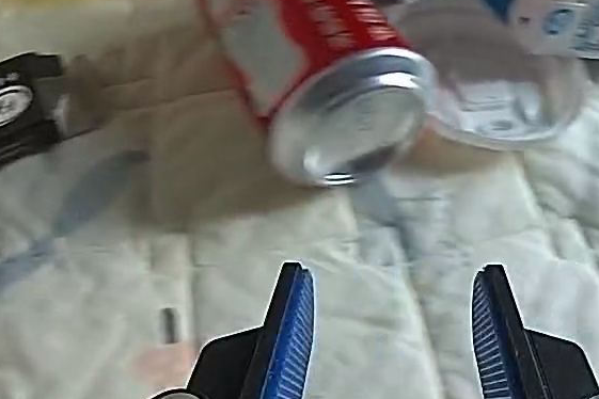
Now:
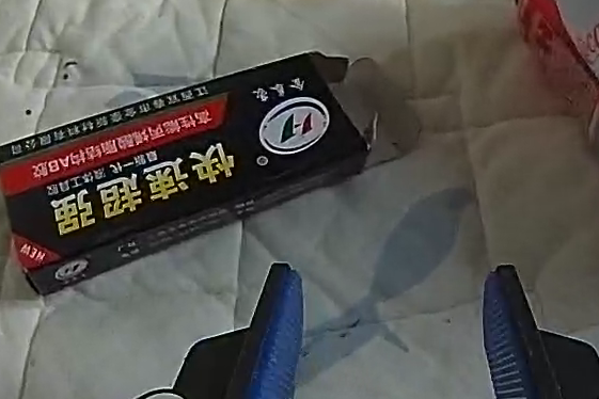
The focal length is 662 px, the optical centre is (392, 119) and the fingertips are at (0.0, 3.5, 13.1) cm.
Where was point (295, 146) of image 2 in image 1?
out of view
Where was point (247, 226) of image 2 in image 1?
out of view
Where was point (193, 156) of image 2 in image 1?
out of view
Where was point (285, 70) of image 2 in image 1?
[6, 68]
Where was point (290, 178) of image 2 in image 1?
out of view
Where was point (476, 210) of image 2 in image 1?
[147, 168]
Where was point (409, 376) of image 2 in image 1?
[68, 293]
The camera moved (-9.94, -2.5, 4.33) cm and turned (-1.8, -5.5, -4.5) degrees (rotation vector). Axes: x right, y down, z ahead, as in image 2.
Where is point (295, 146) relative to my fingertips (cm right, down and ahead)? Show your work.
Same point in image 1: out of view, so can't triangulate
Depth by eye ≈ 19.2 cm
Right of the camera = (x − centre x) × depth ÷ focal length = (295 − 392) × 19.2 ÷ 662 = -2.8 cm
Down from the camera = (y − centre y) × depth ÷ focal length = (146 − 119) × 19.2 ÷ 662 = 0.8 cm
Offset = (right, down, depth) − fingertips = (-2.8, 0.8, 19.2) − (0.0, 3.5, 13.1) = (-2.8, -2.7, 6.1) cm
Between the fingers? no
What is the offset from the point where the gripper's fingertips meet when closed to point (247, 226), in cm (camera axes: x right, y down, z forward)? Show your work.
Same point in image 1: out of view, so can't triangulate
Depth by eye ≈ 19.2 cm
Right of the camera = (x − centre x) × depth ÷ focal length = (247 − 392) × 19.2 ÷ 662 = -4.2 cm
Down from the camera = (y − centre y) × depth ÷ focal length = (226 − 119) × 19.2 ÷ 662 = 3.1 cm
Offset = (right, down, depth) − fingertips = (-4.2, 3.1, 19.2) − (0.0, 3.5, 13.1) = (-4.2, -0.4, 6.1) cm
Between the fingers? no
